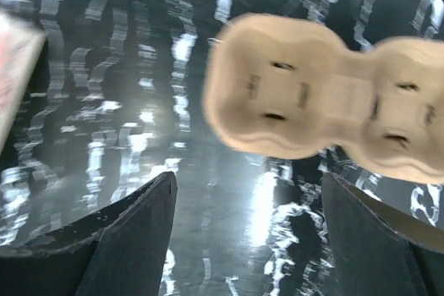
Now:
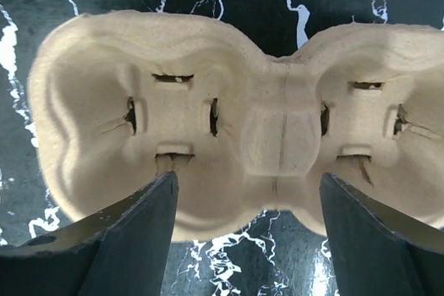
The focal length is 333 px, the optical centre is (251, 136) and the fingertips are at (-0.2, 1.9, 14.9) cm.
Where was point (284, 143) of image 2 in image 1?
[350, 98]
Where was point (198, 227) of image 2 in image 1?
[287, 147]
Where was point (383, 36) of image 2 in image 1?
[417, 43]
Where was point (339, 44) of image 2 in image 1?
[390, 45]
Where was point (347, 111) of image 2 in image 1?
[392, 103]
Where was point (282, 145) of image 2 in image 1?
[350, 99]
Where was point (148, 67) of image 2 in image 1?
[274, 53]
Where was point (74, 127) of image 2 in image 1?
[233, 74]
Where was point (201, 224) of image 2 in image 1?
[289, 145]
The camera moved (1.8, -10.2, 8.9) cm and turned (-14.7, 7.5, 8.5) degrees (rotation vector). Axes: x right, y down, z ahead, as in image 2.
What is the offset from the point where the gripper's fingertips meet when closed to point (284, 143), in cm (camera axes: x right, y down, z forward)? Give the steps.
Same point in image 1: (350, 98)
Lens distortion: small
With the camera's turn undone = (350, 98) rotated by (14.7, -7.5, -8.5) degrees = (296, -2)
Disparity in y = -2 - 143 = -145 px
Pixels from centre = -2 - 136 = -138 px
Depth = (focal length × move down - pixels from centre × move ahead) / disparity = (333 × (-10.2) - (-138) × 8.9) / (-145) = (-3396.6 - (-1228.2)) / (-145) = -2168.4 / (-145) = 15.0 cm
Right of the camera = (x - centre x) × depth / focal length = (284 - 251) × 15.0 / 333 = 1.5 cm
Down from the camera = (y - centre y) × depth / focal length = (143 - 136) × 15.0 / 333 = 0.3 cm
Offset = (right, down, depth) - fingertips = (1.5, 0.3, 15.0) - (-0.2, 1.9, 14.9) = (1.7, -1.6, 0.1) cm
If I closed now, would that point be between the fingertips? maybe
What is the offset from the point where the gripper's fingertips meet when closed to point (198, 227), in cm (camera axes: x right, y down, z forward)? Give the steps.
Same point in image 1: (287, 147)
Lens distortion: small
With the camera's turn undone = (287, 147) rotated by (14.7, -7.5, -8.5) degrees = (238, 58)
Disparity in y = 58 - 227 = -169 px
Pixels from centre = 58 - 136 = -78 px
Depth = (focal length × move down - pixels from centre × move ahead) / disparity = (333 × (-10.2) - (-78) × 8.9) / (-169) = (-3396.6 - (-694.2)) / (-169) = -2702.4 / (-169) = 16.0 cm
Right of the camera = (x - centre x) × depth / focal length = (198 - 251) × 16.0 / 333 = -2.5 cm
Down from the camera = (y - centre y) × depth / focal length = (227 - 136) × 16.0 / 333 = 4.4 cm
Offset = (right, down, depth) - fingertips = (-2.5, 4.4, 16.0) - (-0.2, 1.9, 14.9) = (-2.3, 2.5, 1.1) cm
If I closed now, would that point be between the fingertips? no
